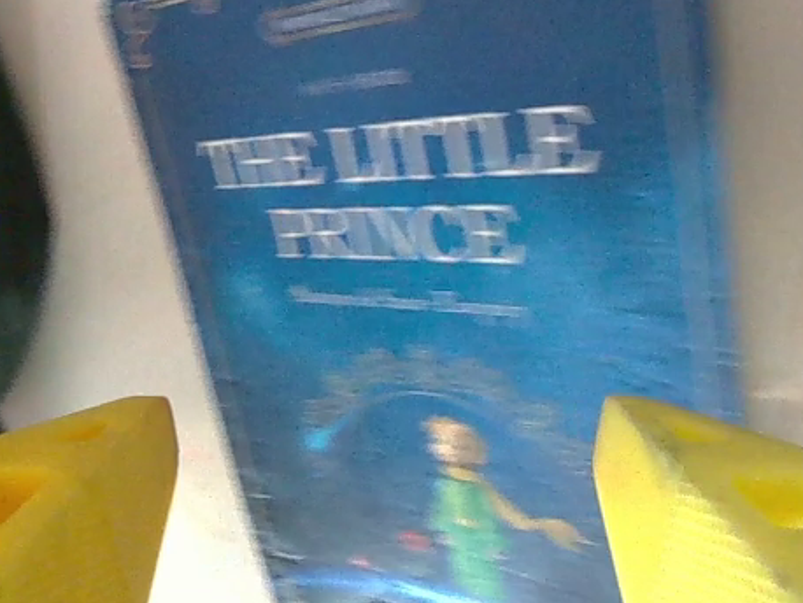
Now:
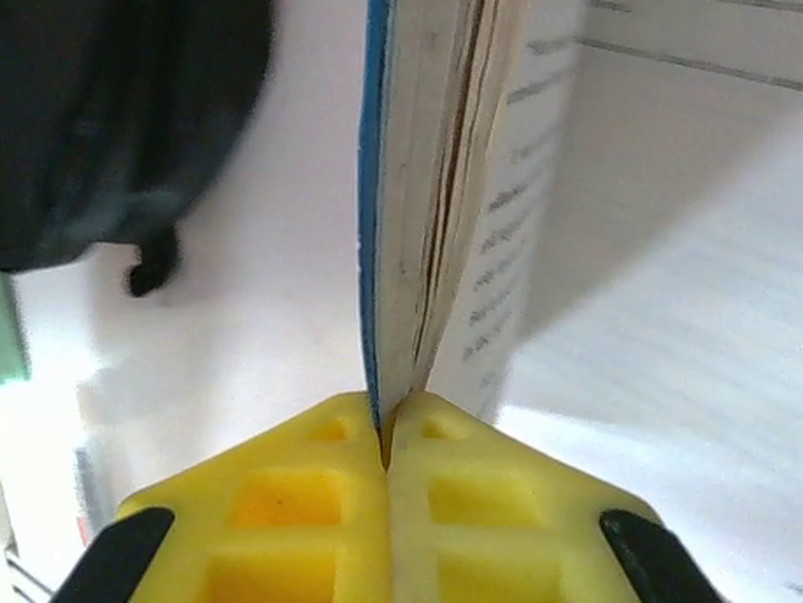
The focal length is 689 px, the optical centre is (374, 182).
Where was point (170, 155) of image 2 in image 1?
out of view
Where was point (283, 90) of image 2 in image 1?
[76, 252]
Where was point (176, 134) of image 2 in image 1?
out of view
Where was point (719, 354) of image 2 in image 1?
hidden
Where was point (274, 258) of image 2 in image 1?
hidden
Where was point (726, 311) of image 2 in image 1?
hidden
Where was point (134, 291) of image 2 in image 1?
out of view
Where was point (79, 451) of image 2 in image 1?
out of view
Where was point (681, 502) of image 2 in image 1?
out of view
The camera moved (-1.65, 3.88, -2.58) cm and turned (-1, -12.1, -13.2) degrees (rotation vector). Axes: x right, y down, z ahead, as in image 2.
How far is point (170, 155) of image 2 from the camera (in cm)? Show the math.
In image 1: out of view, so can't triangulate
Depth by eye ≈ 26.7 cm
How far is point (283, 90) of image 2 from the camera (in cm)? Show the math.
In image 1: (76, 252)
Lens distortion: small
With the camera's turn undone = (76, 252) rotated by (1, 12.1, 13.2) degrees = (229, 187)
Shift in y = 187 - 90 = 97 px
Pixels from centre = 187 - 182 = 5 px
Depth = (focal length × move down - pixels from centre × move ahead) / shift = (689 × 3.88 - 5 × (-2.58)) / 97 = (2673.32 - (-12.9)) / 97 = 2686.22 / 97 = 27.7 cm
